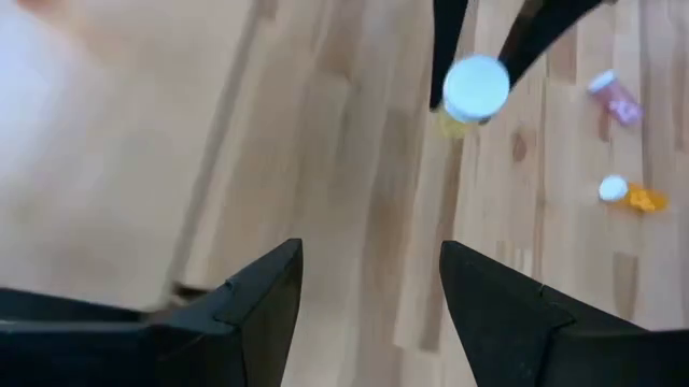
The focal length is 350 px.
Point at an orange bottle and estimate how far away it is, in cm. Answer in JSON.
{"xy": [620, 192], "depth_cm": 36.8}
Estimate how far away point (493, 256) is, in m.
0.355
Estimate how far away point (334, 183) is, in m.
0.343
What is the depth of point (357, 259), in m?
0.334
